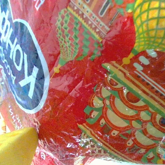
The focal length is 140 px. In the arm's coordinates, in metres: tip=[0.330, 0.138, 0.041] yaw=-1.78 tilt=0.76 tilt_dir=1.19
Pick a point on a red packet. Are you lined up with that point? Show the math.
Red packet: pixel (107, 86)
Where the gripper would land if lowered straight down: (103, 133)
Gap right in the image ≈ 0.012 m
Gap up in the image ≈ 0.040 m
Image right, in the arm's axes = (cos(yaw), sin(yaw)) = (cos(-1.78), sin(-1.78)) = (-0.208, -0.978)
Image up, in the arm's axes = (-sin(yaw), cos(yaw)) = (0.978, -0.208)
Move = gap right * image right + gap up * image up = 0.012 * (-0.208, -0.978) + 0.040 * (0.978, -0.208) = (0.037, -0.020) m
Target = tip + move = (0.330, 0.138) + (0.037, -0.020) = (0.367, 0.118) m
Distance to move = sqrt(0.037^2 + (-0.020)^2) = 0.042 m
Lined up (within 0.02 m)? 0.042 >= 0.02, so no
